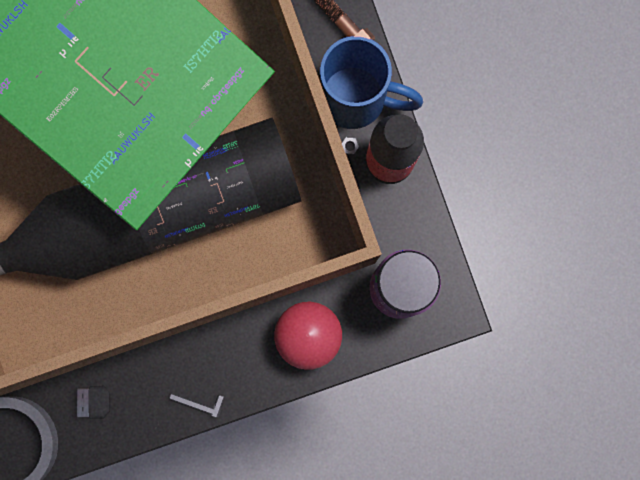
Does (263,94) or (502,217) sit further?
(502,217)

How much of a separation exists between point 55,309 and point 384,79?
0.403 m

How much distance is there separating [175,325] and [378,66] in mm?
323

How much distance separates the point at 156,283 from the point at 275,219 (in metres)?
0.137

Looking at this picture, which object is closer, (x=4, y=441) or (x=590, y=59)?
(x=4, y=441)

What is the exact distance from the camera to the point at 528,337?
2.061 metres

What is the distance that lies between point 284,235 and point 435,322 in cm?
17.7

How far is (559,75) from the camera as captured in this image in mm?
2107

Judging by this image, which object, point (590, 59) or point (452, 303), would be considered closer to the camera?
point (452, 303)

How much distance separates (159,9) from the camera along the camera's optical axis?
3.261 feet

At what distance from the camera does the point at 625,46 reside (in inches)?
83.17

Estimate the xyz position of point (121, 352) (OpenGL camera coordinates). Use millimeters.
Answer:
(-199, -113, -1122)

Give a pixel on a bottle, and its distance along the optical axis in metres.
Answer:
(189, 212), 1.062 metres

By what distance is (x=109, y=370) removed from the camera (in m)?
1.131

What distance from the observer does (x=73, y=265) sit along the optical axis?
3.496 feet

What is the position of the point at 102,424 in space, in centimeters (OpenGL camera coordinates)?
(-21.9, -18.6, -112.6)

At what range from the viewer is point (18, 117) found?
3.185 ft

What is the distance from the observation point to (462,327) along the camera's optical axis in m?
1.136
